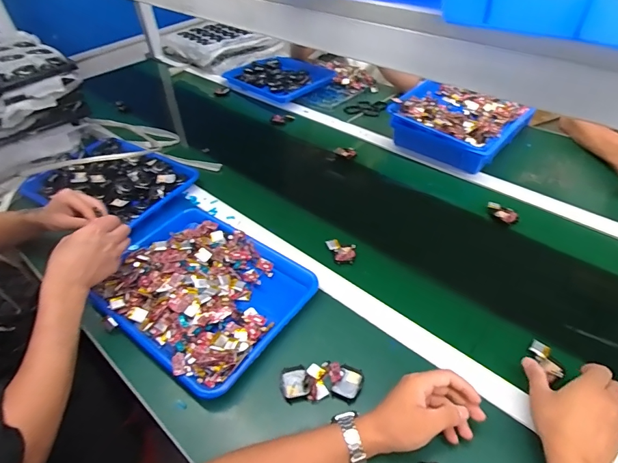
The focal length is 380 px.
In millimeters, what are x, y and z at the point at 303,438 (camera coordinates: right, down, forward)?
(-6, 230, 423)

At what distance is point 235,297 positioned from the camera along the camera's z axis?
609 mm

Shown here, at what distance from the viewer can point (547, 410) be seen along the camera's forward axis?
42.0 cm

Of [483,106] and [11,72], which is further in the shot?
[483,106]

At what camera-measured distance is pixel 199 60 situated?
1.284m

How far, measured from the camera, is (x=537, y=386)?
45.1 cm

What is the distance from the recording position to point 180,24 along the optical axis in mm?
1420

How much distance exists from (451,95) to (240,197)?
0.589 metres

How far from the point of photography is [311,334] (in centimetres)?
56.9

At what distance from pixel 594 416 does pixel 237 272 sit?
503 millimetres

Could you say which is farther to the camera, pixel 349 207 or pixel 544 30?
pixel 349 207

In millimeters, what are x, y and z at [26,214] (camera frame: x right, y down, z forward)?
(-486, -29, 657)

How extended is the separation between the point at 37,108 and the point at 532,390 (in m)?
1.004

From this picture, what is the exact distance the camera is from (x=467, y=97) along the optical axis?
0.966 m

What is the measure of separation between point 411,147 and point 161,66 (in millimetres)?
1013

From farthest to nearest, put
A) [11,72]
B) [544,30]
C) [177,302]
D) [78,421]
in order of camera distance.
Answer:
[11,72] > [78,421] > [177,302] > [544,30]

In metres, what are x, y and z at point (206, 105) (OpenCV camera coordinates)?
(-0.399, -0.490, 1.483)

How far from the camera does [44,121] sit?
32.38 inches

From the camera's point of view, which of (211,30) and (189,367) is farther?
(211,30)

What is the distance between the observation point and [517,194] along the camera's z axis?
0.799 meters

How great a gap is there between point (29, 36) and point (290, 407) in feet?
3.306

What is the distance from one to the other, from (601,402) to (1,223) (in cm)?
94.2

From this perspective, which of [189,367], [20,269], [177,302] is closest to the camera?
[189,367]
